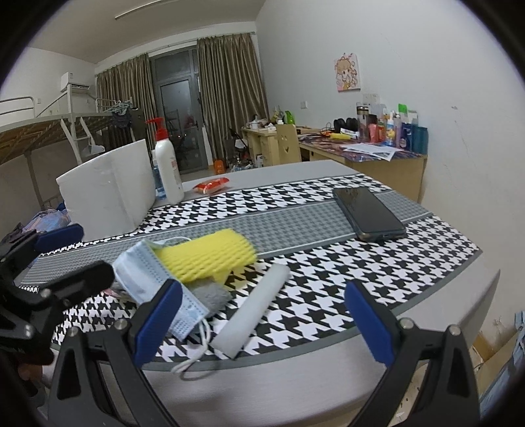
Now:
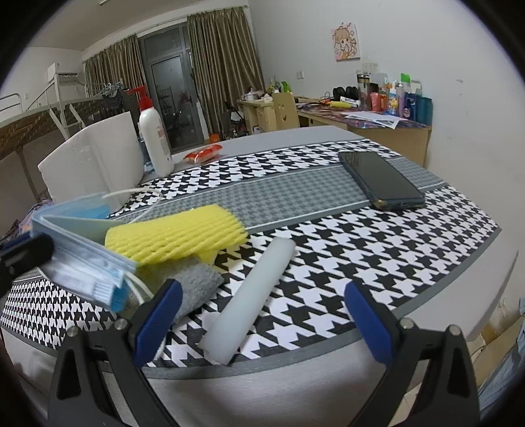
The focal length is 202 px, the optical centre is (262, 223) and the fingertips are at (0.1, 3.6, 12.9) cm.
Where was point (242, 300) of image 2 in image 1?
[246, 311]
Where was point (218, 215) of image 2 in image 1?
[233, 239]
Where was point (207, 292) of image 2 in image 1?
[218, 305]
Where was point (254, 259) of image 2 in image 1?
[256, 280]
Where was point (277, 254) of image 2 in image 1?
[275, 276]
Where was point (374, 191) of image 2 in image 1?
[360, 225]
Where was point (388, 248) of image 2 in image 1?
[367, 273]
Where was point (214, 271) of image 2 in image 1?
[224, 289]
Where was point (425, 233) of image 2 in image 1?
[403, 259]
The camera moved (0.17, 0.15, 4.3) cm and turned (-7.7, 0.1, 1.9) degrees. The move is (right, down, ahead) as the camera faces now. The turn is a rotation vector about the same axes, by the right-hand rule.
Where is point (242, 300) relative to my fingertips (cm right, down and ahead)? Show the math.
Same point in image 1: (246, 311)
Lens distortion: too large to triangulate
Depth by eye: about 12.6 cm
Right of the camera: about -1.4 cm
Down from the camera: about 5.0 cm
From the fingertips = (right, down, depth) - fingertips = (-1.4, 5.0, 12.6) - (0.1, 3.6, 12.9) = (-1.5, 1.4, -0.3) cm
If I closed now, would that point be between the fingertips? maybe
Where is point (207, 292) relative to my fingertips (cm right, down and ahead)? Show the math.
Same point in image 1: (218, 305)
Lens distortion: too large to triangulate
Depth by eye: about 13.6 cm
Right of the camera: about -4.0 cm
Down from the camera: about 4.9 cm
From the fingertips = (right, down, depth) - fingertips = (-4.0, 4.9, 13.6) - (0.1, 3.6, 12.9) = (-4.1, 1.3, 0.7) cm
If I closed now, would that point be between the fingertips? maybe
